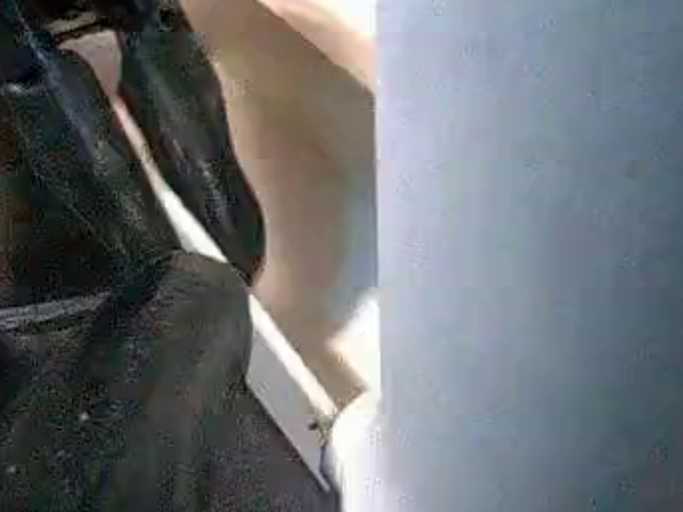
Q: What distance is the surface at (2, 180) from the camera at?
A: 8.5 inches
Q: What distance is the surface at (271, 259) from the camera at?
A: 7.8 inches
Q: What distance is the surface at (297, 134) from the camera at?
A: 8.9 inches
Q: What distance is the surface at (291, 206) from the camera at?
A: 8.3 inches
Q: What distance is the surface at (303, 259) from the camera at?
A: 7.8 inches
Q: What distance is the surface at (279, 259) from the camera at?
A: 7.8 inches
